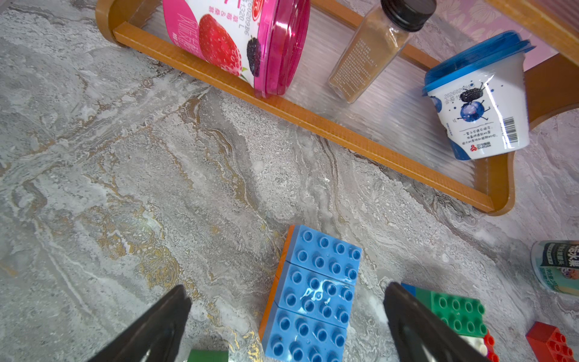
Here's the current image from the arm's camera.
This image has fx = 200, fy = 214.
Keeping the blue slab at pixel <298, 337> where it is, which way must the green brick at pixel <459, 311> be moved to reach it, right or left?
[A] right [B] left
-> B
Would a leftward move of the gripper carry it toward the blue block at pixel <316, 252>?
[A] Yes [B] No
-> B
Judging by the image, which way, down or up, should the blue block at pixel <316, 252> go to reach the blue slab at pixel <298, 337>?
[A] down [B] up
-> A
